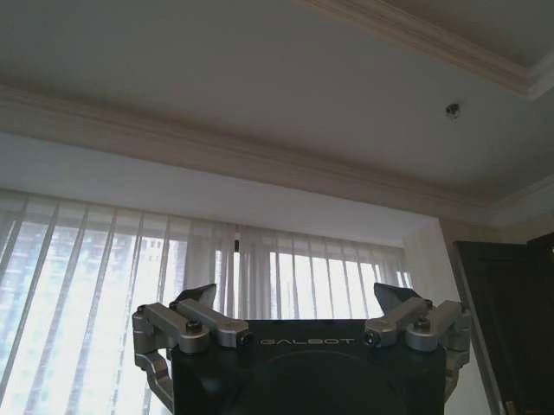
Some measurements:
Compute the depth of the point at x=292, y=139 in camera coordinates. In meters, please.
Its depth is about 2.11 m.
depth of the point at x=202, y=168
In meters, please.
Approximately 1.96 m.
Estimate the real-world distance between the point at x=334, y=67 and the point at x=292, y=139. In meters, please.
Around 0.58 m.
How far away does the point at x=505, y=349 sit from the point where this was shot? In meters, please.
Depth: 2.08 m.
Looking at this photo, would you say the point at x=334, y=67 is nearer to the camera than the point at x=453, y=177? (yes/no)
Yes.
Looking at this photo, what's the depth of the point at x=467, y=86? In meters, please.
1.73 m.
